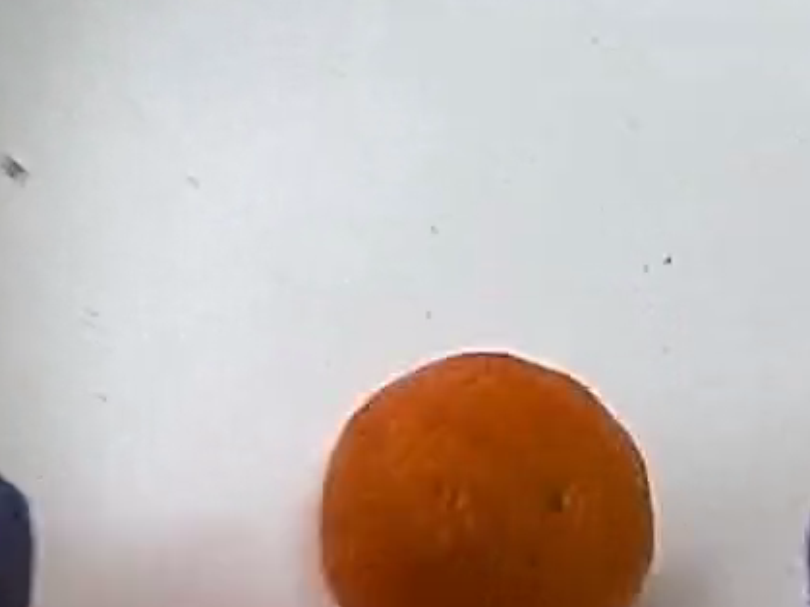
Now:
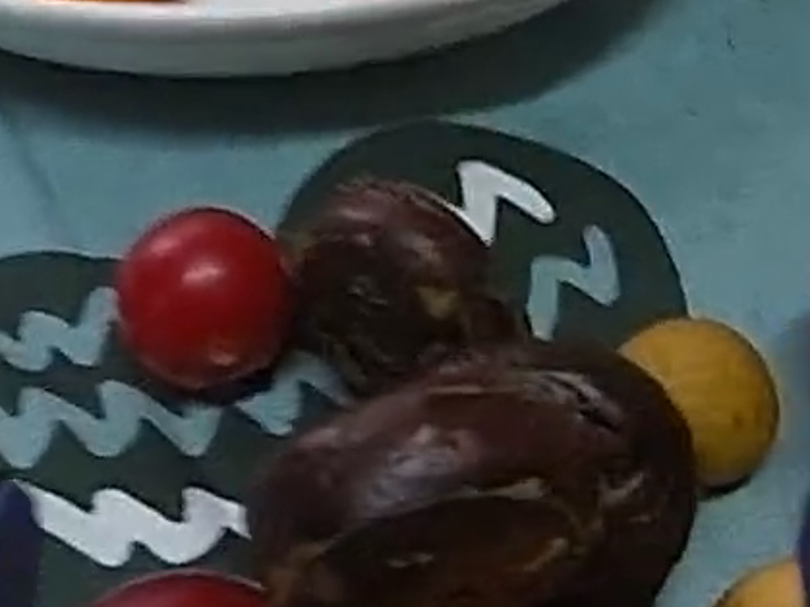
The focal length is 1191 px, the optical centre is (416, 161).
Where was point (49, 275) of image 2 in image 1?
out of view
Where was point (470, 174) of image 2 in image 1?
out of view
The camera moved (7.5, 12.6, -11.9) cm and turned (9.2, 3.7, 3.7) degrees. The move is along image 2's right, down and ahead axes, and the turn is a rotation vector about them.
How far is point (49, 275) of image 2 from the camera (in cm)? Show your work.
Same point in image 1: out of view, so can't triangulate
Depth by eye ≈ 21.4 cm
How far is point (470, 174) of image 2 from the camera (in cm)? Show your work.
Same point in image 1: out of view, so can't triangulate
Depth by eye ≈ 24.1 cm
